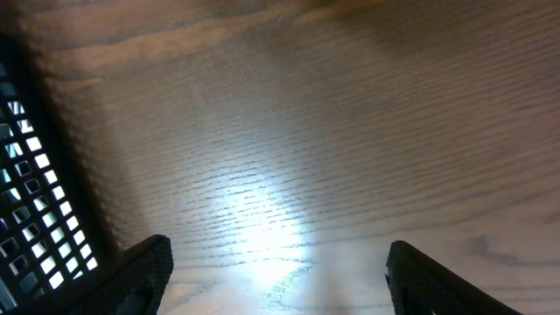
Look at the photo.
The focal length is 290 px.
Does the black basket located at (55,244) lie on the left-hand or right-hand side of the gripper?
To line up with the black basket located at (55,244), the gripper must shift left.
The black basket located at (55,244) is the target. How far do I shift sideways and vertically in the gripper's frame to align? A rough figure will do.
Aligning the claw with the black basket located at (55,244) in the gripper's own frame takes 15 cm to the left and 6 cm down.
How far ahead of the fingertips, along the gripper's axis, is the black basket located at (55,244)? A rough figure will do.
For the fingertips to be even with the black basket located at (55,244), the arm must advance 7 cm.
